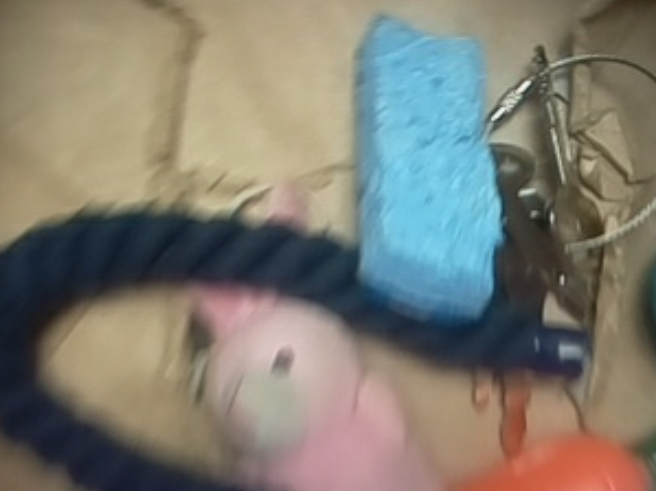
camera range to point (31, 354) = 162 millimeters.
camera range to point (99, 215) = 160 millimeters.
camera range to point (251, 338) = 154 millimeters.
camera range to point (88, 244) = 159 millimeters.
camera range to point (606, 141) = 182 millimeters.
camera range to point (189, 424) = 167 millimeters.
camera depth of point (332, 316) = 160 millimeters.
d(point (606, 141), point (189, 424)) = 122 millimeters.
